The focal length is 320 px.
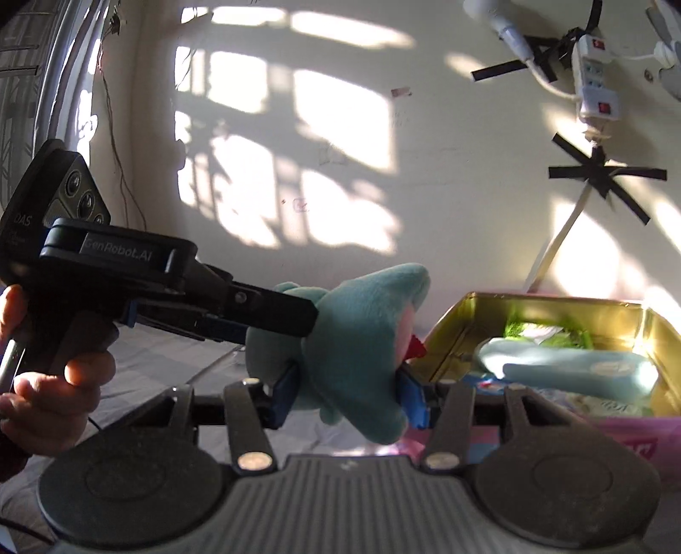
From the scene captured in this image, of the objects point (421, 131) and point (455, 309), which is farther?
point (421, 131)

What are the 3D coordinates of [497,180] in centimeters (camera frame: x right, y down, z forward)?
(22.2, -16.9, 41.4)

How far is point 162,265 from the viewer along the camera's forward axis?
0.094m

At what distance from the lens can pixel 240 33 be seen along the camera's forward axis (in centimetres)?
48.1

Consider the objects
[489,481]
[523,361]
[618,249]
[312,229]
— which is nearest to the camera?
[489,481]

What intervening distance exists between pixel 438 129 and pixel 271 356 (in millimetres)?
432

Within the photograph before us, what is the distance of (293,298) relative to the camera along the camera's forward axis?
13.5 centimetres

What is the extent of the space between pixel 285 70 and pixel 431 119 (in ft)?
0.967

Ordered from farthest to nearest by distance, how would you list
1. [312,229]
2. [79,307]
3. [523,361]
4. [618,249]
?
[312,229] > [618,249] > [523,361] > [79,307]

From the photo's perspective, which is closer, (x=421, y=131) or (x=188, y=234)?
(x=421, y=131)

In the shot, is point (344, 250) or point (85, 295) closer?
point (85, 295)

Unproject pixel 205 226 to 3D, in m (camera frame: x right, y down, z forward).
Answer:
(-0.325, -0.152, 0.656)

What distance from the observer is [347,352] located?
136 mm

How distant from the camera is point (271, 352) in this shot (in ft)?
0.481

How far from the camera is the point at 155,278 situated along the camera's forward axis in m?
0.092

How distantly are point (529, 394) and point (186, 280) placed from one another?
0.116 m

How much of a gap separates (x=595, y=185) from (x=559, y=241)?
109mm

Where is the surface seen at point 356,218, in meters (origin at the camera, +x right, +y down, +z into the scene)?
(0.013, -0.125, 0.519)

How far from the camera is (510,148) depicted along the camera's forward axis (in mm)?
391

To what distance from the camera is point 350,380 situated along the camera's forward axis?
13.5cm

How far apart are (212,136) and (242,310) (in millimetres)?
629

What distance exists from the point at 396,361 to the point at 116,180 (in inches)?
36.58

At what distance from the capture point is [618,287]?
1.217 feet
